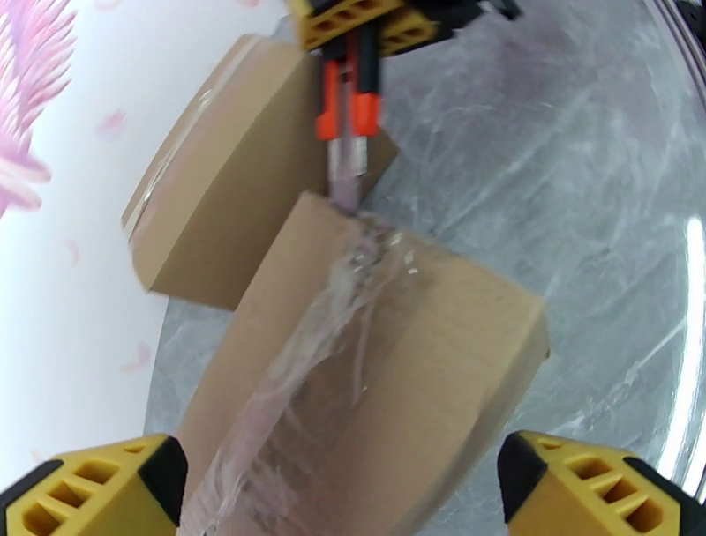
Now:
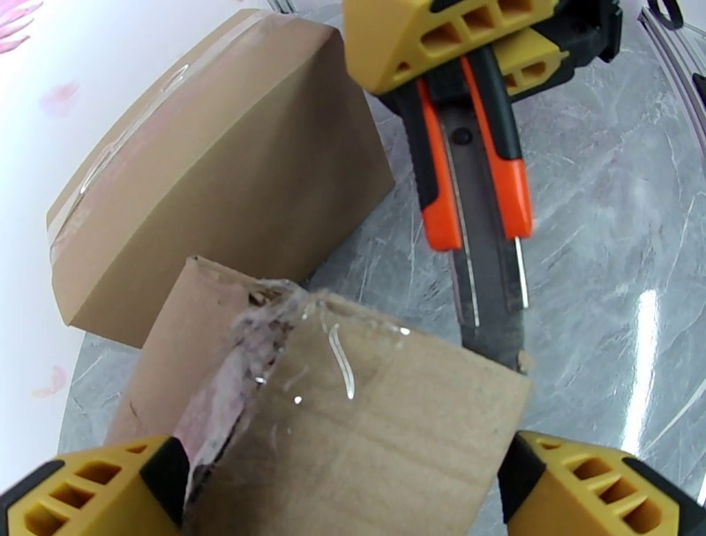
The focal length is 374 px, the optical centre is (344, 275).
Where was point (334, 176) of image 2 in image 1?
hidden
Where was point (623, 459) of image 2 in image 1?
on the gripper
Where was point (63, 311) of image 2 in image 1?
[144, 282]
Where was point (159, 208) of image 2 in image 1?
[203, 199]
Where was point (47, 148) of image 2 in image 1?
[109, 166]
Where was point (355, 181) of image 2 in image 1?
hidden
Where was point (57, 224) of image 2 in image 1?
[131, 223]
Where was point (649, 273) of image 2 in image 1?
[629, 198]
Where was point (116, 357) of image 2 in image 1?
[194, 326]
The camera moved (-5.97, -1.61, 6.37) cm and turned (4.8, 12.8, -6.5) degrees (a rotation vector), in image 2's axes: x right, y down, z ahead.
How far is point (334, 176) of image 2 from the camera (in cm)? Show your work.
In image 1: hidden, so can't triangulate
Depth ≈ 25.8 cm
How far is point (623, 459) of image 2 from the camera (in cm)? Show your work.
In image 1: it moves with the camera, so can't triangulate
Depth ≈ 5.9 cm
